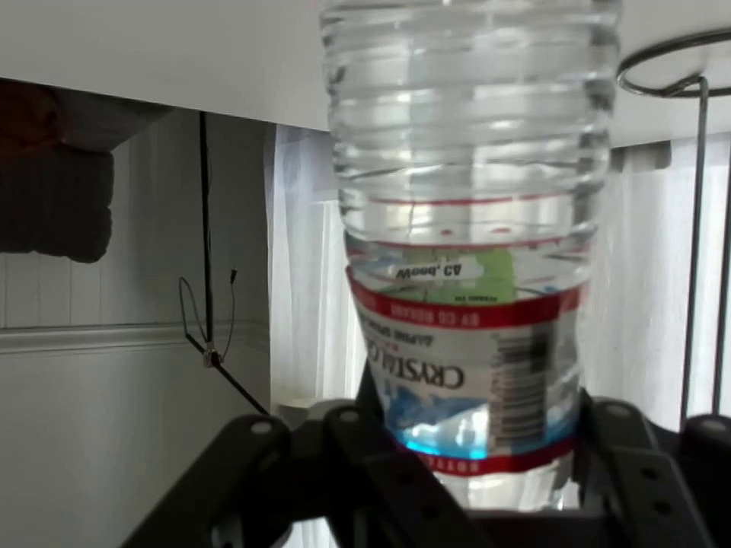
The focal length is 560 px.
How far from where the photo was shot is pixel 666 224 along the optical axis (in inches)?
26.60

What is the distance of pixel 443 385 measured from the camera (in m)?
0.12

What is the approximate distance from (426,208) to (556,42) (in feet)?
0.13

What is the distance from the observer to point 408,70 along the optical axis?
4.20 inches

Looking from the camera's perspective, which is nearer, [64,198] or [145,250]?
[64,198]

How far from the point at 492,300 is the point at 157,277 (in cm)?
177.1

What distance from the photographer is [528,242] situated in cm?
11.1

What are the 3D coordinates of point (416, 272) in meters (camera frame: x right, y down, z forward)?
(0.010, 0.000, 0.114)

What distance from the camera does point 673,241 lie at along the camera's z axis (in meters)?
0.67

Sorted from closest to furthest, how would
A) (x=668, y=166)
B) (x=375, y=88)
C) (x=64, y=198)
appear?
(x=375, y=88)
(x=668, y=166)
(x=64, y=198)

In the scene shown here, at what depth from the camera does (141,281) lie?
1.72 metres

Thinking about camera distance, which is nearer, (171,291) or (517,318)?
(517,318)

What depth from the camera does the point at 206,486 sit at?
0.09 meters

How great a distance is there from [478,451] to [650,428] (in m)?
0.04

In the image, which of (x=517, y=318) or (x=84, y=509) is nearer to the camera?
(x=517, y=318)

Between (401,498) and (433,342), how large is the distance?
0.123 feet

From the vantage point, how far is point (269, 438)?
0.348ft

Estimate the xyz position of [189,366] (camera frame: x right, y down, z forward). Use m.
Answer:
(-0.583, 0.306, 1.850)

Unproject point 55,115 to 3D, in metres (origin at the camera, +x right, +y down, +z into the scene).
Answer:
(-0.651, -0.333, 1.180)

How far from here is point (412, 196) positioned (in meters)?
0.11

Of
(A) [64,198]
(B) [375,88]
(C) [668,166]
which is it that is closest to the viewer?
(B) [375,88]

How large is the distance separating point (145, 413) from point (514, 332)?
1868mm

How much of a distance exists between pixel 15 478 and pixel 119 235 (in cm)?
73.4
